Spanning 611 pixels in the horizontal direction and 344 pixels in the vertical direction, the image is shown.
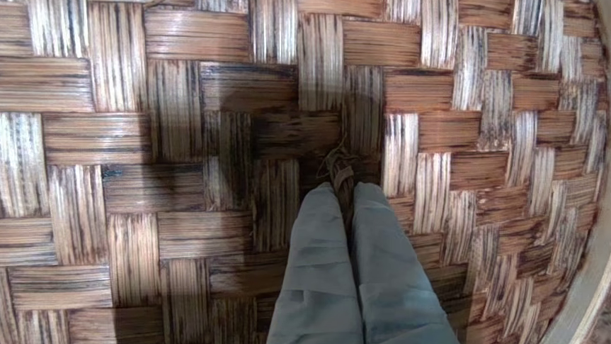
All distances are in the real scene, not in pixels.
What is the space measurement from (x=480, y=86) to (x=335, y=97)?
0.055m

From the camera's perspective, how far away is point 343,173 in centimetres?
15.1

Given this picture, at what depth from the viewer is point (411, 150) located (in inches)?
6.37

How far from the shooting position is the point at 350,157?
0.157 m

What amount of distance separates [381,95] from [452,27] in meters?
0.033

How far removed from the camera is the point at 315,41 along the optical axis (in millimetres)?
149

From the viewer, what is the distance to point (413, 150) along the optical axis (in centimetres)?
16.2

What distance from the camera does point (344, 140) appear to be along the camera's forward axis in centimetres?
15.8

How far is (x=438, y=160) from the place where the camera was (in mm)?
163

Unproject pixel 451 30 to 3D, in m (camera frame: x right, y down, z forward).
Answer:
(0.050, -0.048, 0.160)

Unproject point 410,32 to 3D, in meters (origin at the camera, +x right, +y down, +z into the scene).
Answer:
(0.036, -0.047, 0.158)

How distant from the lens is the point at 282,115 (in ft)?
0.496

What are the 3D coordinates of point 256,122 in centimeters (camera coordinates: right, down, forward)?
(-1.6, -1.5, 14.8)

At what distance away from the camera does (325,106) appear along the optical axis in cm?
15.5

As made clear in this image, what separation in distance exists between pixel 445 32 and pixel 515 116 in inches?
1.55
